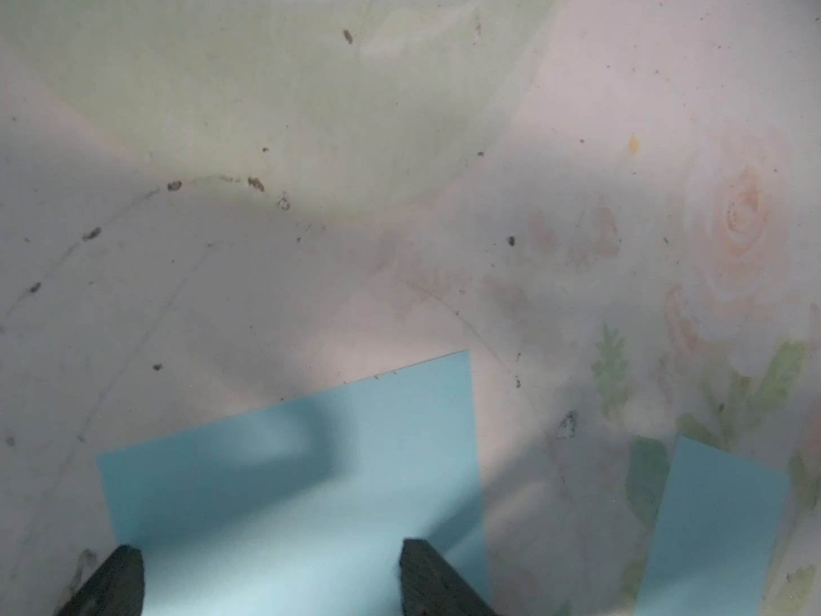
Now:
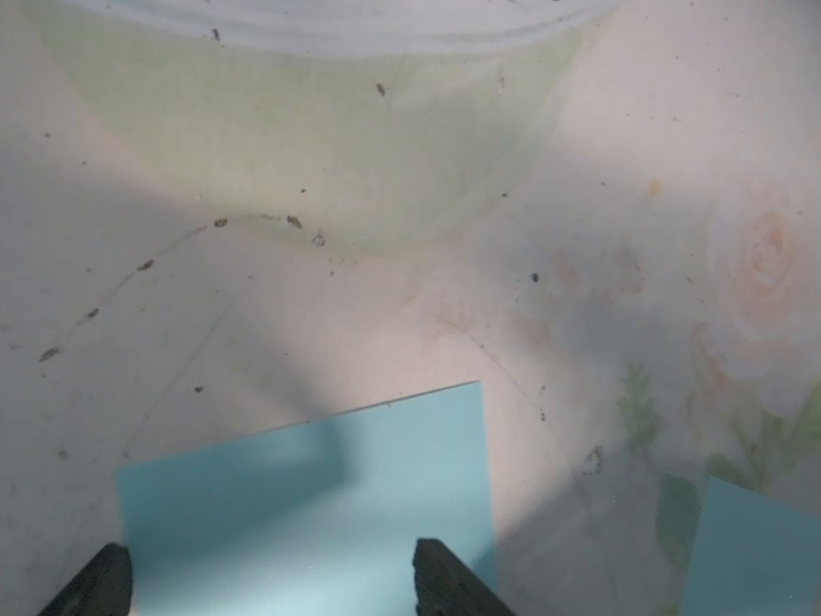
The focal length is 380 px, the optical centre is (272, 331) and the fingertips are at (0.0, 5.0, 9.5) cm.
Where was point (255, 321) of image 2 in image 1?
[217, 293]
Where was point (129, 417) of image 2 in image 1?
[83, 399]
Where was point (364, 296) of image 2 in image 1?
[334, 263]
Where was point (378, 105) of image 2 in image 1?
[344, 54]
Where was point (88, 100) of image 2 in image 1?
[17, 47]
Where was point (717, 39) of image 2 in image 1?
out of view
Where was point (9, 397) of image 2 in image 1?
out of view
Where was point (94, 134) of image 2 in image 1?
[26, 87]
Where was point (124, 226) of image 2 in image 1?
[64, 190]
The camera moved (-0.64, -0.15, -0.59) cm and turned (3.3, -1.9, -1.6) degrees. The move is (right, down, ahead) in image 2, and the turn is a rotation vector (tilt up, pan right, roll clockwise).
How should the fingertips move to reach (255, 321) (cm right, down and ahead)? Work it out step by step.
In image 1: (217, 293)
Lens distortion: small
Without the rotation = (217, 293) rotated by (-3.3, 1.9, 1.6) degrees = (231, 314)
Shift in x = 231 - 255 = -24 px
Pixels from centre = 231 - 272 = -41 px
Depth = (focal length · move right - pixels from centre · move ahead) / shift = (380 · (-0.64) - (-41) · (-0.59)) / (-24) = (-243.2 - 24.19) / (-24) = -267.39 / (-24) = 11.1 cm
Right of the camera = (x - centre x) · depth / focal length = (255 - 272) · 11.1 / 380 = -0.5 cm
Down from the camera = (y - centre y) · depth / focal length = (321 - 331) · 11.1 / 380 = -0.3 cm
From the fingertips = (right, down, depth) - fingertips = (-0.5, -0.3, 11.1) - (0.0, 5.0, 9.5) = (-0.5, -5.3, 1.6) cm
Is that point where the fingertips would close? no
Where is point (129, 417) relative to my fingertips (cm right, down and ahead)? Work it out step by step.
In image 1: (83, 399)
Lens distortion: small
Without the rotation = (83, 399) rotated by (-3.3, 1.9, 1.6) degrees = (94, 415)
Shift in x = 94 - 129 = -35 px
Pixels from centre = 94 - 272 = -178 px
Depth = (focal length · move right - pixels from centre · move ahead) / shift = (380 · (-0.64) - (-178) · (-0.59)) / (-35) = (-243.2 - 105.02) / (-35) = -348.22 / (-35) = 9.9 cm
Right of the camera ≈ -3.7 cm
Down from the camera ≈ 2.1 cm
From the fingertips = (right, down, depth) - fingertips = (-3.7, 2.1, 9.9) - (0.0, 5.0, 9.5) = (-3.7, -2.9, 0.4) cm
Is that point where the fingertips would close? no
